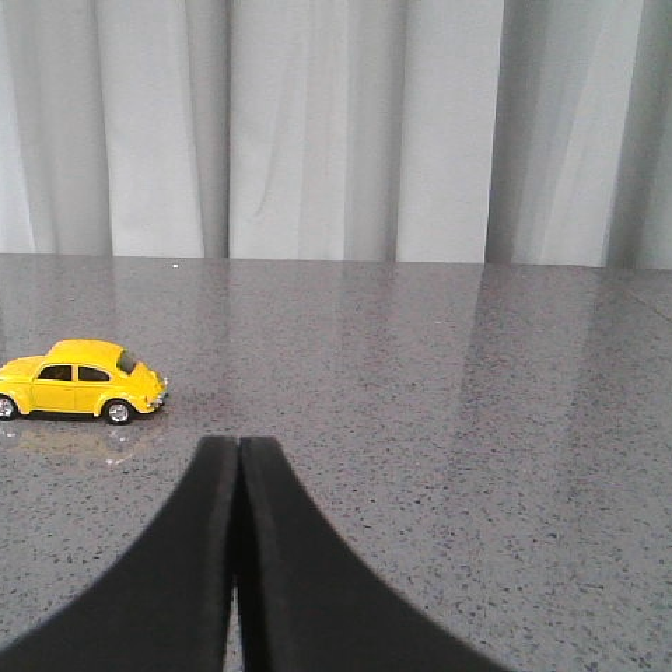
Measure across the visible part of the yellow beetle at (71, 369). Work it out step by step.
Actual span ≈ 4.5 cm
Edges: (70, 412), (73, 339)
Span in the image = √((73 - 70)² + (412 - 339)²) = 73 px
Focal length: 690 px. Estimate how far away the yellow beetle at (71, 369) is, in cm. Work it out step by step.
Depth = focal length · actual span / span in the image = 690 · 4.5 / 73 = 42.5 cm
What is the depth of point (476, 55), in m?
0.666
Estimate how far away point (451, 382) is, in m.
0.467
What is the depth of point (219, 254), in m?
0.774
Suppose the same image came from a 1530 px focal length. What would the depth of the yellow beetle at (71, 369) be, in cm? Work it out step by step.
Depth = focal length · actual span / span in the image = 1530 · 4.5 / 73 = 94.3 cm
